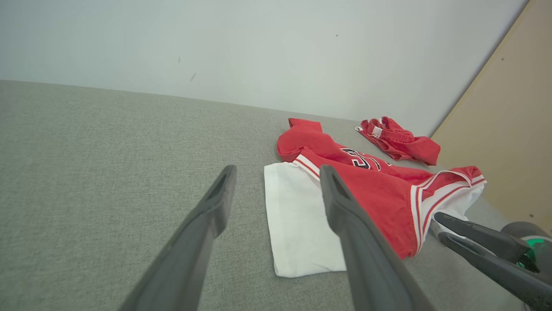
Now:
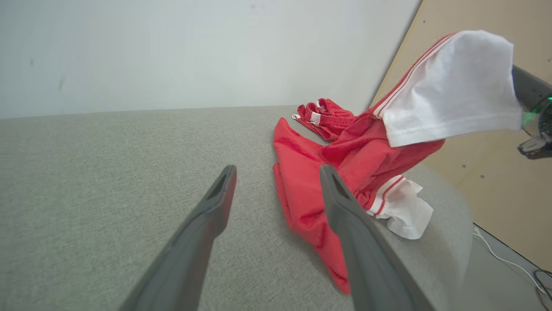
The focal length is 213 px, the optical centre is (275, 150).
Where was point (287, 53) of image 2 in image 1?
[358, 75]
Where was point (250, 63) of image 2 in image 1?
[324, 80]
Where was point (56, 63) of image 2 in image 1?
[192, 63]
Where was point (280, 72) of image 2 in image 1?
[348, 90]
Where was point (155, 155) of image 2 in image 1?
[258, 133]
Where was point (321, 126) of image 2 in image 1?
[381, 139]
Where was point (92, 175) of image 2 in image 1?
[224, 136]
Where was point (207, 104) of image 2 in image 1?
[283, 109]
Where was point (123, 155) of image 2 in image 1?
[240, 129]
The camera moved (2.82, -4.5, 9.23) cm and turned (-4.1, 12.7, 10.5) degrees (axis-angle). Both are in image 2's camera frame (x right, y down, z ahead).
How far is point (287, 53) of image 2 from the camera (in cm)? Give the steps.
Same point in image 1: (358, 75)
Lens distortion: small
With the camera's turn undone = (358, 75) rotated by (4.1, -12.7, -10.5) degrees = (293, 52)
Shift in x = 293 - 287 = 6 px, too small to triangulate
Depth ~ 62.9 cm
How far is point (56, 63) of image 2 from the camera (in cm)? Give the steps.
Same point in image 1: (192, 63)
Lens distortion: too large to triangulate
Depth ~ 32.5 cm
